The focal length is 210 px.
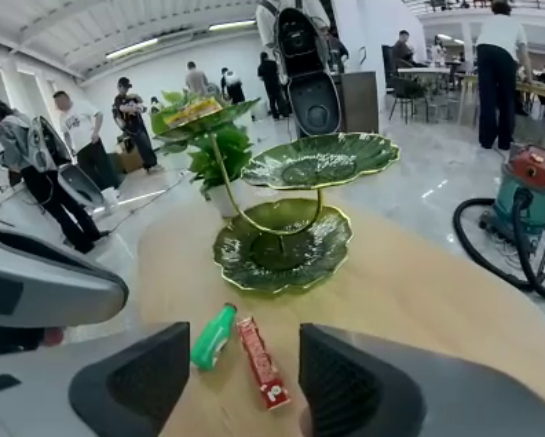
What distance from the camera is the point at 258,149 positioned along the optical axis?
2814 mm

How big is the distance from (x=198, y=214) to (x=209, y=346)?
41.5cm

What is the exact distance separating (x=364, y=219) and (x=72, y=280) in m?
0.452

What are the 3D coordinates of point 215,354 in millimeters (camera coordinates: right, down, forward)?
(-66, 167, 219)

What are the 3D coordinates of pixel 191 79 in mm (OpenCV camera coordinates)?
(-1769, -3255, 4063)

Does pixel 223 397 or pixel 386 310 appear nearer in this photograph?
pixel 223 397

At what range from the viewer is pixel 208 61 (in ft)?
14.334

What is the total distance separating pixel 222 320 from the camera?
0.254 m

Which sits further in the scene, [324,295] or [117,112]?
[117,112]

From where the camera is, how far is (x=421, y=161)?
1635 millimetres

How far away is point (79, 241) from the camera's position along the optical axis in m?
1.341

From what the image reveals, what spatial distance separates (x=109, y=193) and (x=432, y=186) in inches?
122.63

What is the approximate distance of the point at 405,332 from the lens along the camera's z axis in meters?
0.222

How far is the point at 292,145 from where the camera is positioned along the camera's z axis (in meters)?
0.345

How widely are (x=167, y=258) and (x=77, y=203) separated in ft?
5.484

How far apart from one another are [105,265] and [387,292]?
1.682 metres

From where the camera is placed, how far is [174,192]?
6.941 feet

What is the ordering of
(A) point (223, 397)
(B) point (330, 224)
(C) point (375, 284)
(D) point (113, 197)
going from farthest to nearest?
(D) point (113, 197) > (B) point (330, 224) > (C) point (375, 284) > (A) point (223, 397)

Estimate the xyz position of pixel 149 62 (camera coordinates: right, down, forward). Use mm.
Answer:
(-2885, -3891, 3855)

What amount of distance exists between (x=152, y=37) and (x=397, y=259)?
583.6 cm

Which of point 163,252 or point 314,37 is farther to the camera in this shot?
point 314,37

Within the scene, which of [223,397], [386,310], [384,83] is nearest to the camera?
[223,397]

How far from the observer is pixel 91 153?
6.763 ft
